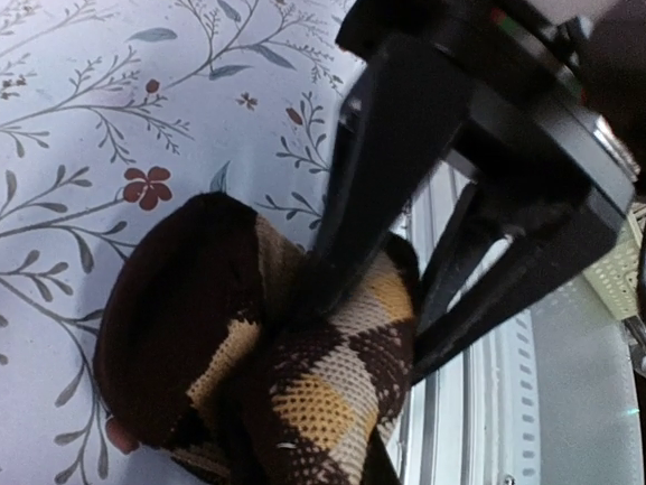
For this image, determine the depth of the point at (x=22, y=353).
About 74 mm.
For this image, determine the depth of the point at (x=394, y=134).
About 76 mm.
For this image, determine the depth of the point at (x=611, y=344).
About 388 mm.
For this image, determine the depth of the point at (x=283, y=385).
About 75 mm.
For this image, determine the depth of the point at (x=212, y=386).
About 86 mm.
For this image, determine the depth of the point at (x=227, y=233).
About 101 mm.
